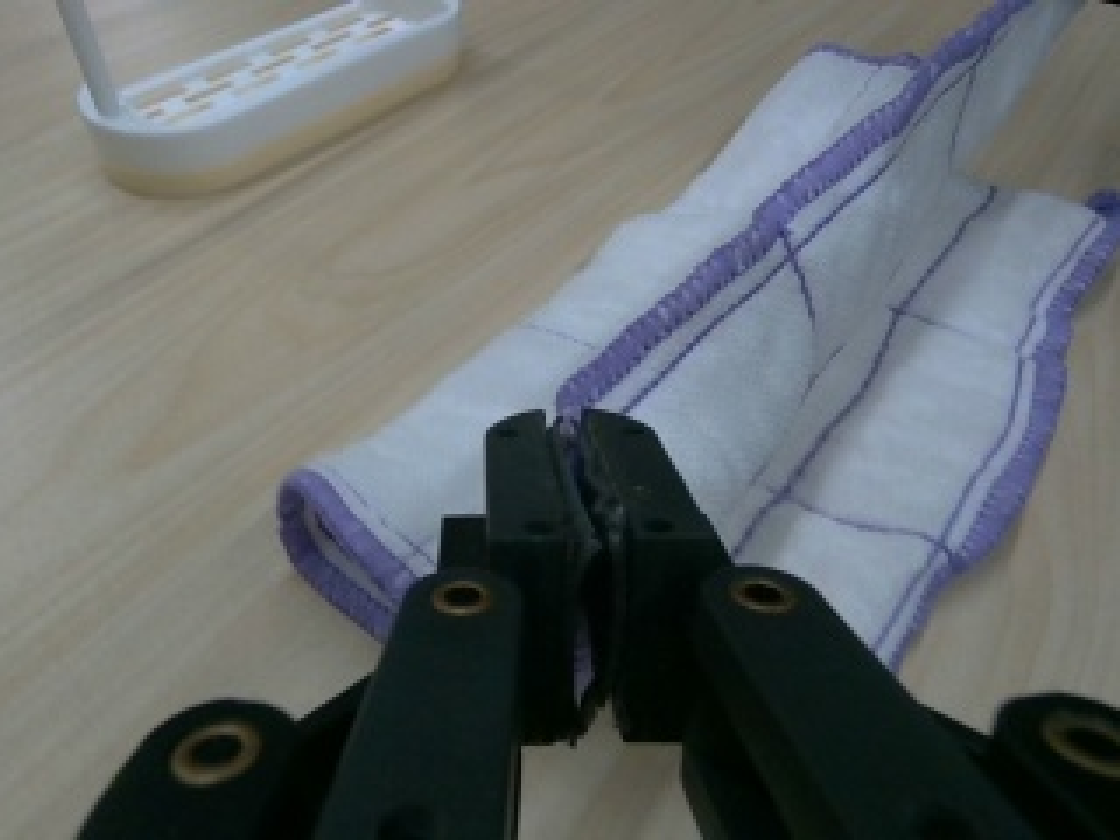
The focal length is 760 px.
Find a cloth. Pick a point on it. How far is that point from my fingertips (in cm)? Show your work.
Where the fingertips would meet: at (568, 470), depth: about 11.4 cm
Cloth: at (817, 320), depth: about 18.6 cm
Ahead = object depth - fingertip depth = 18.6 - 11.4 = 7.2 cm
Right of the fingertips: about 6.7 cm
Down from the fingertips: about -3.2 cm
Straight-line distance = sqrt(ahead^2 + right^2 + down^2) = sqrt(7.2^2 + 6.7^2 + (-3.2)^2) = 10.3 cm
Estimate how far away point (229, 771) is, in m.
0.06
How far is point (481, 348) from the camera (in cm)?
22.3
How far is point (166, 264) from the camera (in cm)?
24.4
